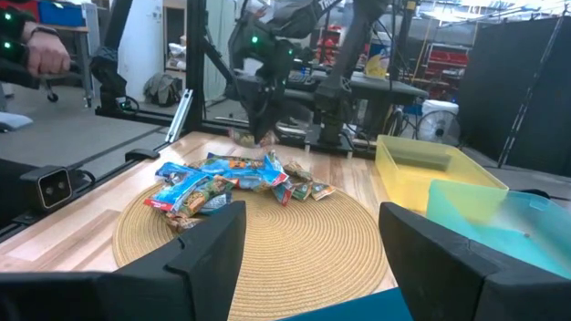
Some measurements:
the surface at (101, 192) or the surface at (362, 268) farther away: the surface at (101, 192)
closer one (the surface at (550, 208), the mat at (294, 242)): the mat at (294, 242)
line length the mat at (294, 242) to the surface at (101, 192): 11.1 inches
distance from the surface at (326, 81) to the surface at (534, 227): 18.6 inches
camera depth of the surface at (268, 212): 17.6 inches
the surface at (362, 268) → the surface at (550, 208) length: 13.8 inches
